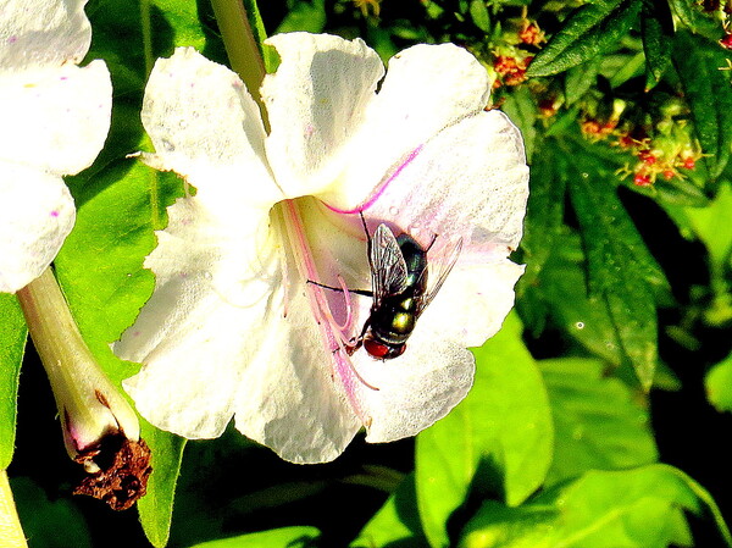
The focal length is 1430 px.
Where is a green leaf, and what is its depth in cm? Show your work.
Location: (617, 263)
Edges: (578, 153), (649, 385)
Span in pixels = sqrt((649 - 578)^2 + (385 - 153)^2) = 243 px
Actual span: about 2.1 cm
Distance from the camera = focal length * actual span / span in pixels = 1430 * 2.1 / 243 = 12.4 cm
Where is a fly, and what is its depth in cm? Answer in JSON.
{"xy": [395, 291], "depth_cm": 10.0}
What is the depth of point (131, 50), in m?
0.101
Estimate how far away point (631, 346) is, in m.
0.123
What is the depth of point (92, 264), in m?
0.099
